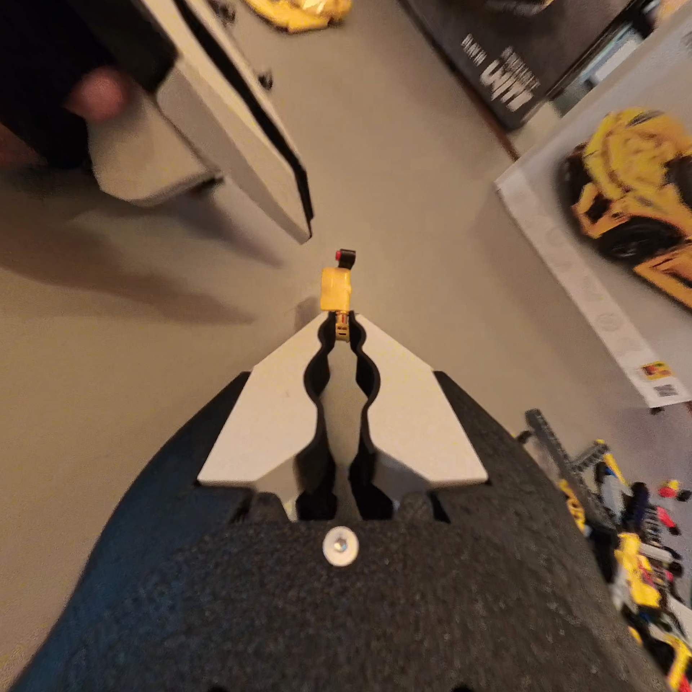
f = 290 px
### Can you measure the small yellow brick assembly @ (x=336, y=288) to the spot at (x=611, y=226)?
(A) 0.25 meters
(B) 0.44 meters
A

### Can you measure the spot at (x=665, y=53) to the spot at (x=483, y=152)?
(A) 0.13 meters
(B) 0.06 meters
A

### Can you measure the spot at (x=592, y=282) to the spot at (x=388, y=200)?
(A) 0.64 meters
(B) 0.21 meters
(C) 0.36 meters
B

